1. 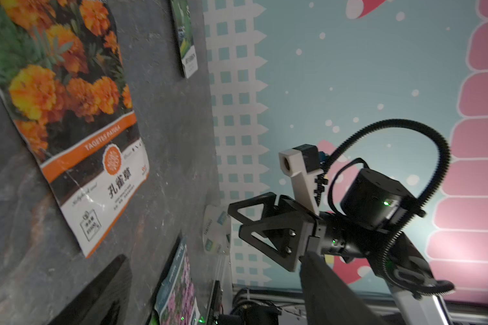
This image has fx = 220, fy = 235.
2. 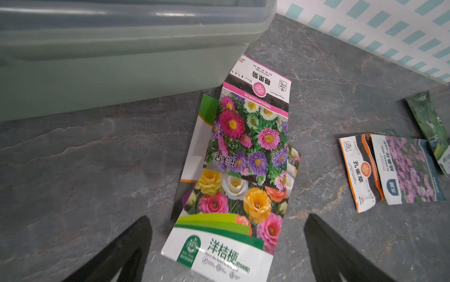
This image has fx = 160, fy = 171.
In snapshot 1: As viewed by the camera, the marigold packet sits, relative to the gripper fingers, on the left.
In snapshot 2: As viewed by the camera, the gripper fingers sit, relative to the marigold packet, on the left.
